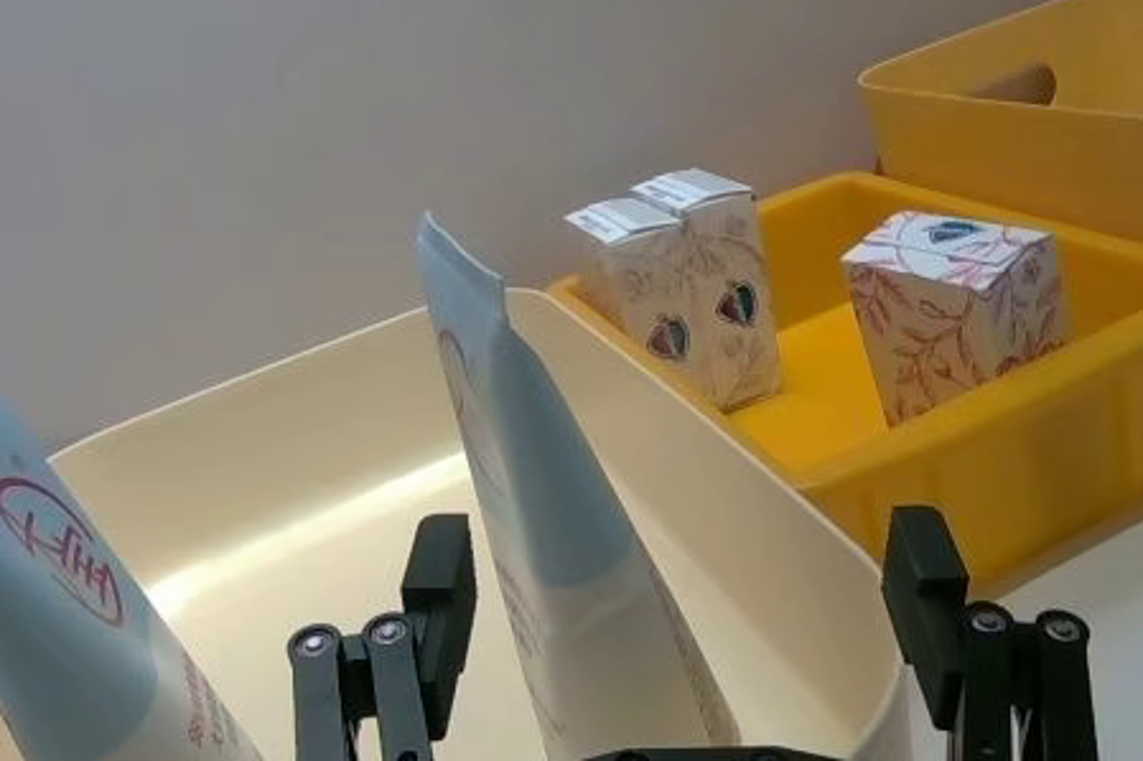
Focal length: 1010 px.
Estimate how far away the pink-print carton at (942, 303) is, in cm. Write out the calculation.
Physical span ~ 6.7 cm
Endpoints: (861, 329), (1060, 266)
Apparent span = sqrt((1060 - 861)**2 + (329 - 266)**2) = 209 px
Distance from the camera = focal length * physical span / apparent span = 1010 * 6.7 / 209 = 32.4 cm
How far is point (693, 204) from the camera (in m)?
0.42
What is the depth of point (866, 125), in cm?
54.2
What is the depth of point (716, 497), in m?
0.32
